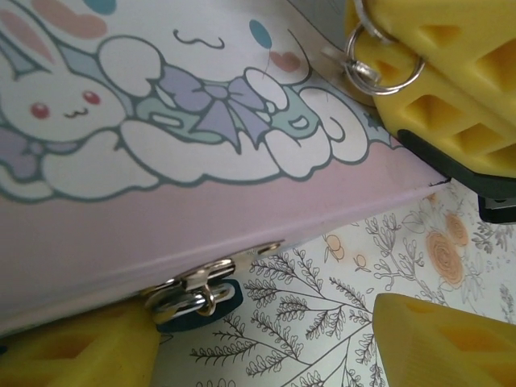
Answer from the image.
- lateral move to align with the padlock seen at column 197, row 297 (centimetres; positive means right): -1.7
